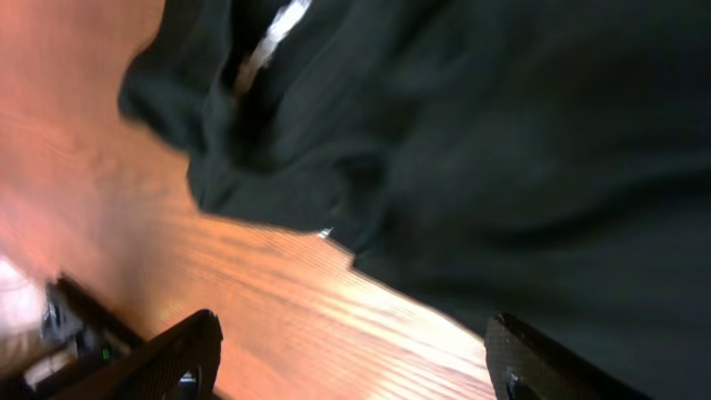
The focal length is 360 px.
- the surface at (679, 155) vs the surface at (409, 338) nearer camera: surface at (679, 155)
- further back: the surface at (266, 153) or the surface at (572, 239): surface at (266, 153)
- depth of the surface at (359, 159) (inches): 7
